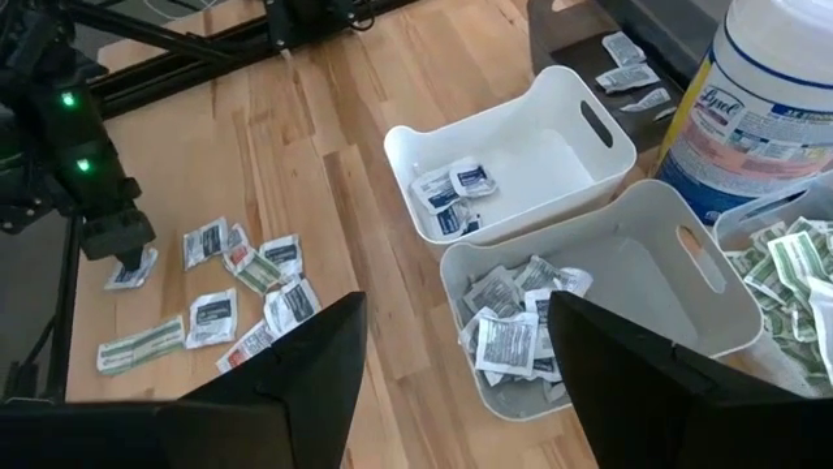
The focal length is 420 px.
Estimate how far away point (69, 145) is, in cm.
36.8
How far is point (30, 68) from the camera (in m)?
0.321
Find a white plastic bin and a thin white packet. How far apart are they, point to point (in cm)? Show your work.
White plastic bin: at (553, 149), depth ≈ 45.1 cm
Thin white packet: at (212, 330), depth ≈ 42.1 cm
Difference across the image ≈ 39.8 cm
Depth difference = 45.1 - 42.1 = 3.0 cm
Distance = √(difference across the image² + depth difference²) = √(39.8² + 3.0²) = 39.9 cm
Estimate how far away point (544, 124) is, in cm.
45.6
